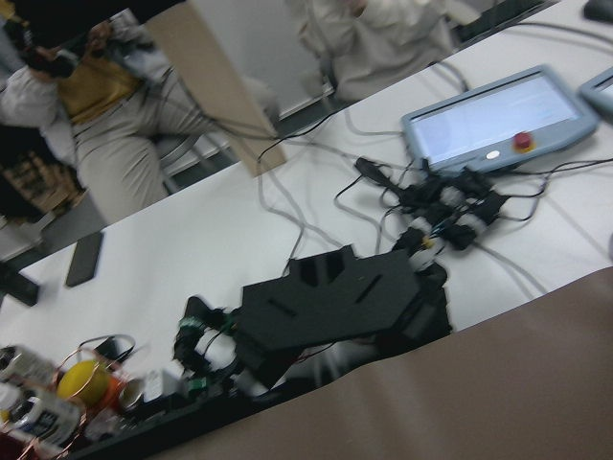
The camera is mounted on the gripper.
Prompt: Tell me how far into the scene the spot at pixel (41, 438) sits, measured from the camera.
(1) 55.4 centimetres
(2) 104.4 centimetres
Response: 1

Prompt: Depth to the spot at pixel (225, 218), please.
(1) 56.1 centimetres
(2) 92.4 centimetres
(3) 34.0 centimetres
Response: 2

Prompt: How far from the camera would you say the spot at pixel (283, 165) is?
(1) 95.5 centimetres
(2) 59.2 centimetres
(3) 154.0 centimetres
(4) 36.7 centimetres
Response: 1

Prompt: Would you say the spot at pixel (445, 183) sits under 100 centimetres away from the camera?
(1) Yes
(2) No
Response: 1

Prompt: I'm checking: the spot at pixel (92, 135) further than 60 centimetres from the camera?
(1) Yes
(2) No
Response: 1

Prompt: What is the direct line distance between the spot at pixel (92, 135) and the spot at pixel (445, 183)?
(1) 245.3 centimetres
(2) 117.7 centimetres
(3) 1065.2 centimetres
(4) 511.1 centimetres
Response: 2

